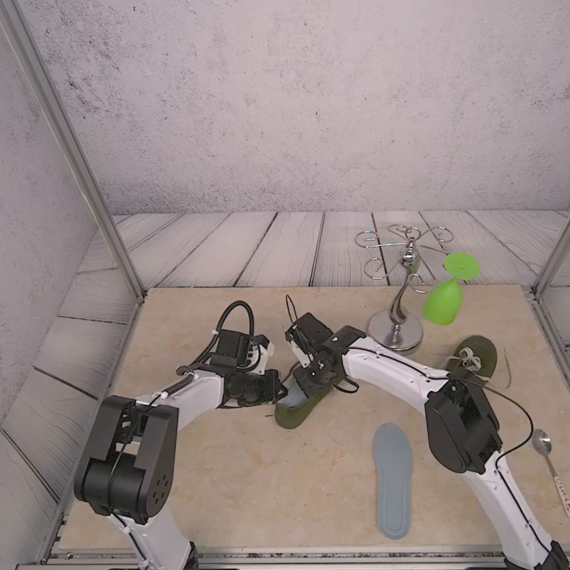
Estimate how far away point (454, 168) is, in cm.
99.4
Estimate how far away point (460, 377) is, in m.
0.604
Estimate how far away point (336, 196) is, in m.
1.048
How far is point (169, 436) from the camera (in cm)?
50.0
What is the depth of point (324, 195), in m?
1.047
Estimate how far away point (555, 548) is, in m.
0.652
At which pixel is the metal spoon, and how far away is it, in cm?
(569, 509), 82.8 cm
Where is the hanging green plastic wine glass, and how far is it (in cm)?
(442, 302), 96.6 cm
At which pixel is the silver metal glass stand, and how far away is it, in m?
(402, 250), 0.924 m
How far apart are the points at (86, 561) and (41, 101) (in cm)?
90.1
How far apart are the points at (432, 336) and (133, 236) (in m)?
0.841
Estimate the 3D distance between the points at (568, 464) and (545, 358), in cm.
28.6
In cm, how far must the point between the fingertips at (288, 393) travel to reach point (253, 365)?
13.6
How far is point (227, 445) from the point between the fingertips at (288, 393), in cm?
17.4
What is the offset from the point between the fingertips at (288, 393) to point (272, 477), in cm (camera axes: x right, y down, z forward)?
-2.9, 16.4, -6.3
